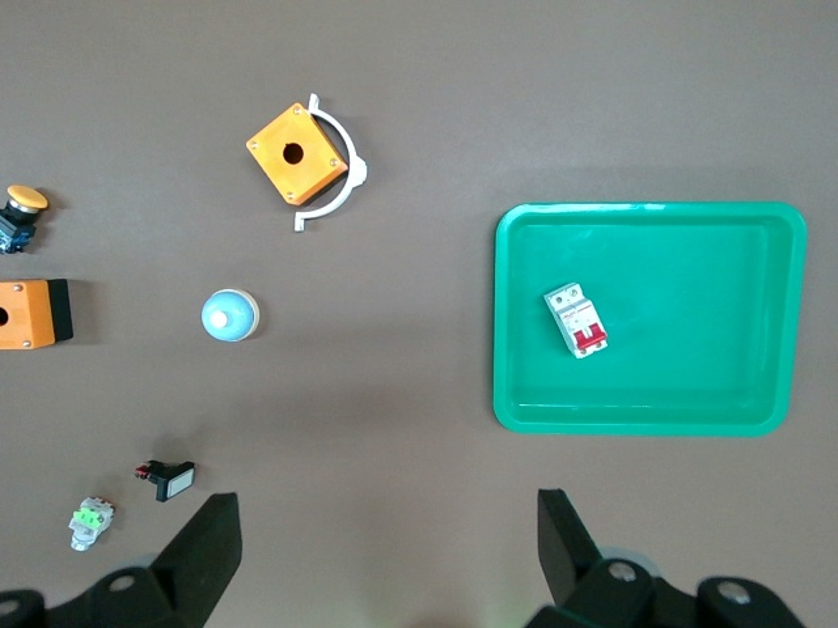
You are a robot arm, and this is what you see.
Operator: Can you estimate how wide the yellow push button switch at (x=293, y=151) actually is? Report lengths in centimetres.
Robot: 7.3 cm.
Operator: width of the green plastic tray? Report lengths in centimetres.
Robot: 33.3 cm.
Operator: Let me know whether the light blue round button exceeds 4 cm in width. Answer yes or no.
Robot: Yes.
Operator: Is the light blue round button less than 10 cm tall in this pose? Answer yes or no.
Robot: Yes.
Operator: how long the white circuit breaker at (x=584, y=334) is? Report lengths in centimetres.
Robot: 7.6 cm.
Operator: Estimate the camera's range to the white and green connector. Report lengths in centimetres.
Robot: 64.6 cm.
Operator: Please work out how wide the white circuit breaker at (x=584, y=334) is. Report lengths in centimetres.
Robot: 3.9 cm.
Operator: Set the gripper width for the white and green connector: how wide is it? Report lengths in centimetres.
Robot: 4.3 cm.
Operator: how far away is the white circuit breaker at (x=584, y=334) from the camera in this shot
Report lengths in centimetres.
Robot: 52.8 cm.
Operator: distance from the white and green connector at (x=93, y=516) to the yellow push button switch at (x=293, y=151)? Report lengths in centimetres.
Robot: 53.1 cm.
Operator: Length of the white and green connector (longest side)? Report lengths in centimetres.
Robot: 7.5 cm.
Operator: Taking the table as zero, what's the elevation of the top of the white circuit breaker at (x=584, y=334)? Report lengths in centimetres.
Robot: 7.3 cm.
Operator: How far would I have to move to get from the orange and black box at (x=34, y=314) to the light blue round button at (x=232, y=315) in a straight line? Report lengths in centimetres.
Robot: 22.6 cm.
